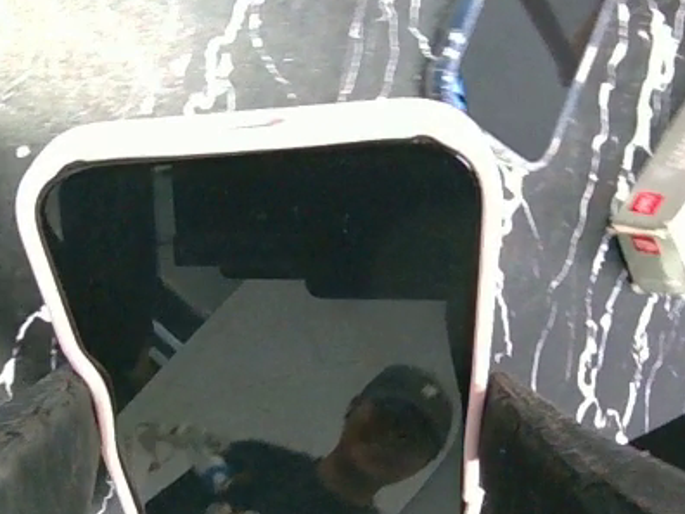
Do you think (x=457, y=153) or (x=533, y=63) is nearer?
(x=457, y=153)

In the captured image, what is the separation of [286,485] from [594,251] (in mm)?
271

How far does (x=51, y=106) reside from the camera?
19.5cm

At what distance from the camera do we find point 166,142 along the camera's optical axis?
0.11 meters

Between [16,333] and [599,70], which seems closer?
[16,333]

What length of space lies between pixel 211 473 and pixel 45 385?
1.48 inches

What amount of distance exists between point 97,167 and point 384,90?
0.17 metres

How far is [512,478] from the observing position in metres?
0.12

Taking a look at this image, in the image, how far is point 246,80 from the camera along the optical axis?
0.762 ft

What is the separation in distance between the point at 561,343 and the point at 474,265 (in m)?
0.27

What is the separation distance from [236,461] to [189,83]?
0.396 feet

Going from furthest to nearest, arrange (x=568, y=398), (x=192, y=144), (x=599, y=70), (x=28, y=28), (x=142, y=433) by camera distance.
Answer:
(x=568, y=398)
(x=599, y=70)
(x=28, y=28)
(x=142, y=433)
(x=192, y=144)

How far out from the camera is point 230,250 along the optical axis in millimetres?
117

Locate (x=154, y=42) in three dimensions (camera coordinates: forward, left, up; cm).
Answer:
(21.1, 5.3, 6.0)

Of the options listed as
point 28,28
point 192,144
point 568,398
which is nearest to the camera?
point 192,144

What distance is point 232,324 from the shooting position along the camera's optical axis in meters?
0.12

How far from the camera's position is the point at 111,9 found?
0.20 m

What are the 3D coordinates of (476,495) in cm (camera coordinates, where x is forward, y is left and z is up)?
(15.6, -2.8, -5.0)

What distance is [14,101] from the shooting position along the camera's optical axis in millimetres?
189

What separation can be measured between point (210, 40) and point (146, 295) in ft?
0.40

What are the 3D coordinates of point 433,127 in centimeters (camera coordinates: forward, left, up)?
(11.1, -1.3, 1.9)

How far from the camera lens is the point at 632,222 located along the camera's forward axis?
14.71 inches

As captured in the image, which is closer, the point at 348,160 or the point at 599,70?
the point at 348,160
